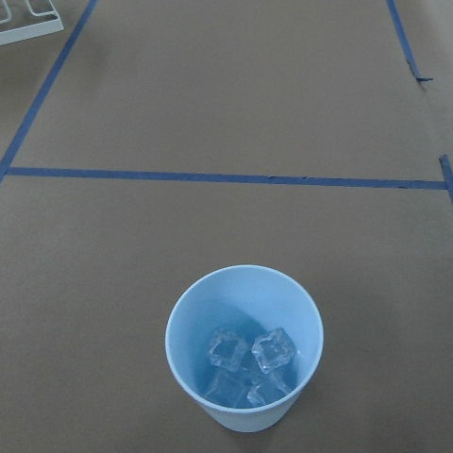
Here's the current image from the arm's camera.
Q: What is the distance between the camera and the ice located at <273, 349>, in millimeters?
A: Approximately 261 millimeters
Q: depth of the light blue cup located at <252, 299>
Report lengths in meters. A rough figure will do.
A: Approximately 0.26 meters
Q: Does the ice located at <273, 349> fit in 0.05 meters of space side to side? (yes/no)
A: Yes
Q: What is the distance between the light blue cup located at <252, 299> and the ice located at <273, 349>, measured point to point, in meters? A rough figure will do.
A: Approximately 0.03 meters
